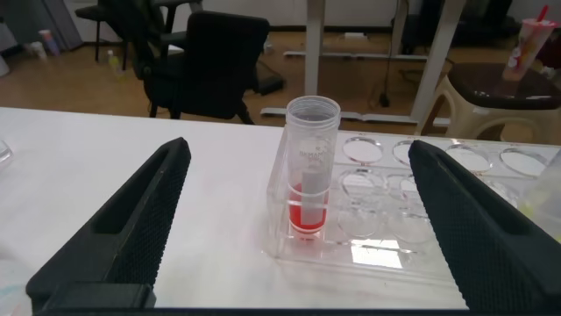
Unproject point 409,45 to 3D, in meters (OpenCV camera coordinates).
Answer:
(1.078, -0.949, 2.318)

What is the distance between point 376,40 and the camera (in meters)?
2.62

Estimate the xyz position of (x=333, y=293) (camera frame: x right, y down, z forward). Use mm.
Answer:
(39, 94, 201)

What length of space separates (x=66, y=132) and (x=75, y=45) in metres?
3.13

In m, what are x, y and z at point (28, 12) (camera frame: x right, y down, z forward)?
(-2.233, -1.323, 2.519)

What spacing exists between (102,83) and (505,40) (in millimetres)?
3431

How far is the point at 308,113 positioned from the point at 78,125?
362 mm

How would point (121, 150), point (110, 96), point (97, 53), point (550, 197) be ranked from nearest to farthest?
point (550, 197) < point (121, 150) < point (110, 96) < point (97, 53)

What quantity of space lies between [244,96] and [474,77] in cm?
131.2

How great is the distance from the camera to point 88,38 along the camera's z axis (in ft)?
9.18

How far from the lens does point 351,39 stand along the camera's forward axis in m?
2.67

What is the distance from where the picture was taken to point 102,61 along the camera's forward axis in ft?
8.16

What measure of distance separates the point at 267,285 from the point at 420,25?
272.1 centimetres

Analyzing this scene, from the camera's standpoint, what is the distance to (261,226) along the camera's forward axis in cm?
24.7

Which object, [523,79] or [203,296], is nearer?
[203,296]

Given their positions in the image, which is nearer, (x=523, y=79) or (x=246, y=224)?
(x=246, y=224)

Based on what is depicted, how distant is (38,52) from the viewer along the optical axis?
8.470 feet

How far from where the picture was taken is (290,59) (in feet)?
7.75

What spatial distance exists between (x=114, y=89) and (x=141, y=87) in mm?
199

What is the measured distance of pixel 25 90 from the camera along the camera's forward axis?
83.27 inches

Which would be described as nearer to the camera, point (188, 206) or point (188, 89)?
point (188, 206)

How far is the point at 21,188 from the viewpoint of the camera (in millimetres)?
294

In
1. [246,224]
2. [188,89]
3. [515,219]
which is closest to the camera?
[515,219]
